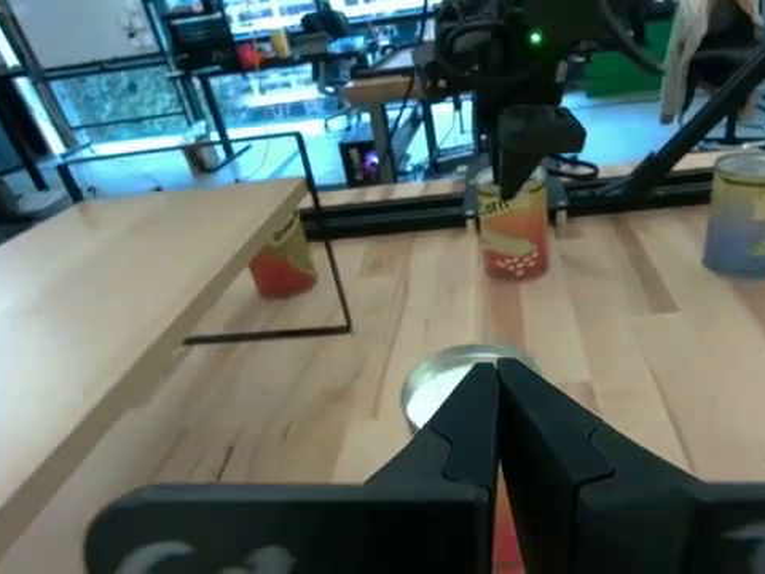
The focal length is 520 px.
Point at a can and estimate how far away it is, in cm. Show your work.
Pixel: (756, 176)
Endpoints: (745, 276), (761, 151)
Size in pixels = √((761 − 745)² + (276 − 151)²) = 126 px
Physical size ≈ 11.0 cm
Distance = focal length × physical size / size in pixels = 520 × 11.0 / 126 = 45.4 cm
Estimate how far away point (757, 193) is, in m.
0.421
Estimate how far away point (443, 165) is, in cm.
288.3
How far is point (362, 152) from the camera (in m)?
2.400
